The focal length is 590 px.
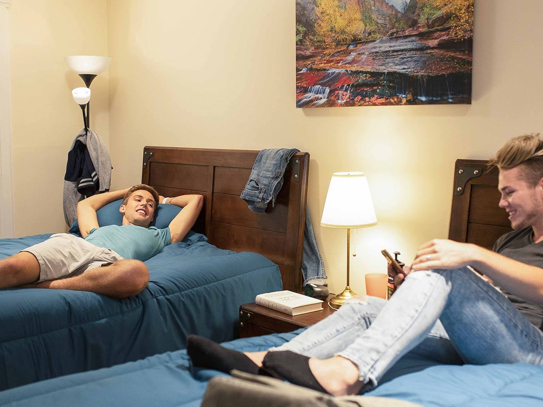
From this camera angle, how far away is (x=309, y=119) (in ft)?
10.4

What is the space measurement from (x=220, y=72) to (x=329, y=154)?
99 centimetres

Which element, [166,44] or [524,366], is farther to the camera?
[166,44]

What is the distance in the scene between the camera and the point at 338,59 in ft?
9.69

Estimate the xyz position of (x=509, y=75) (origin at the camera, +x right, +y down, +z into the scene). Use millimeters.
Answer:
(977, -525, 2420)

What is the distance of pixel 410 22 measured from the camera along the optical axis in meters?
2.66

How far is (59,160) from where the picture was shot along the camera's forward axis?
4.40m

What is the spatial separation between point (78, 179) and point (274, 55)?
1715 millimetres

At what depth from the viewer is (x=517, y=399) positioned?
4.75 ft

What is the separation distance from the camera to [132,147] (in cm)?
439

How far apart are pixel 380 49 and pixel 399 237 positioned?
901 mm

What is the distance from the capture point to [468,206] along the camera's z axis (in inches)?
98.2

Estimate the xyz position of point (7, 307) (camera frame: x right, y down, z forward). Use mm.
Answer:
(-948, 373, 2093)

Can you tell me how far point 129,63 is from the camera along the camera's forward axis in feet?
14.3

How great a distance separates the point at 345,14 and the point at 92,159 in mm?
2088

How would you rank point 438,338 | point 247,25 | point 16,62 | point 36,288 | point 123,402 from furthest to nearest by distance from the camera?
point 16,62 → point 247,25 → point 36,288 → point 438,338 → point 123,402

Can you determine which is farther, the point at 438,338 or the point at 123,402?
the point at 438,338

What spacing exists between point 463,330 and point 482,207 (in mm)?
878

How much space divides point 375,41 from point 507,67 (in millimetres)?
640

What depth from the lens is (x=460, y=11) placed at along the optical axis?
2497 mm

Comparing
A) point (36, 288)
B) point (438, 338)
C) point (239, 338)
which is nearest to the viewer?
point (438, 338)

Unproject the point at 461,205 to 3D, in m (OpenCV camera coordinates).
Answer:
(0.81, 0.01, 2.52)

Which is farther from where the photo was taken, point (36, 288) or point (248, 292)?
point (248, 292)
